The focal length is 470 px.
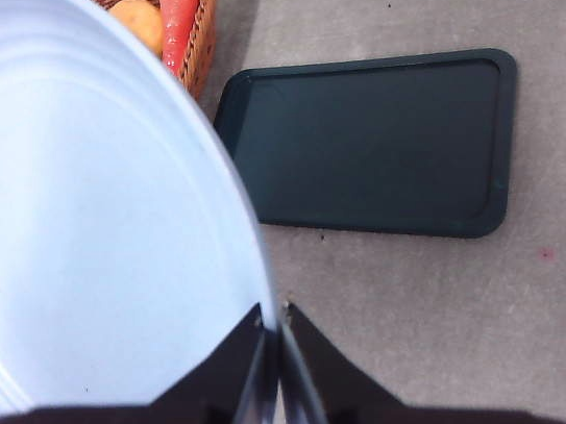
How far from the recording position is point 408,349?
333 millimetres

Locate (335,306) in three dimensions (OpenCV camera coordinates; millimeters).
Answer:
(40, 74, 364)

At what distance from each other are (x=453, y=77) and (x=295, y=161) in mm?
151

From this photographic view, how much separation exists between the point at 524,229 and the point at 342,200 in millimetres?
136

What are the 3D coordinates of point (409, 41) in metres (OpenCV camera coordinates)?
(0.116, -0.157, 0.440)

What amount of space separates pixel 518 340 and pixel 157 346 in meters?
0.249

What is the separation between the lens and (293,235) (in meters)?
0.402

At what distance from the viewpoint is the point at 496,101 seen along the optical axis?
37.9 centimetres

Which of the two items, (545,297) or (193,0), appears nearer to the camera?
(545,297)

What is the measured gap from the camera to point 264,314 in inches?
4.55

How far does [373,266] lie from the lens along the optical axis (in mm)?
366

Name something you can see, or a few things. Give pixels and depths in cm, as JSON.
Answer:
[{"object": "blue plate", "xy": [69, 216], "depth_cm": 17.0}]

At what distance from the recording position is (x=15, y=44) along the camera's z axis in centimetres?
15.4

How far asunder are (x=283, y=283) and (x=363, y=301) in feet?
0.225

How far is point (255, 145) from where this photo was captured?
45.4cm

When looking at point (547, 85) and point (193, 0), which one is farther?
point (193, 0)

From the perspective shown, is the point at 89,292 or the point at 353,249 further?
the point at 353,249

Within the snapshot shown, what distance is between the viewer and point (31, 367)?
190 millimetres
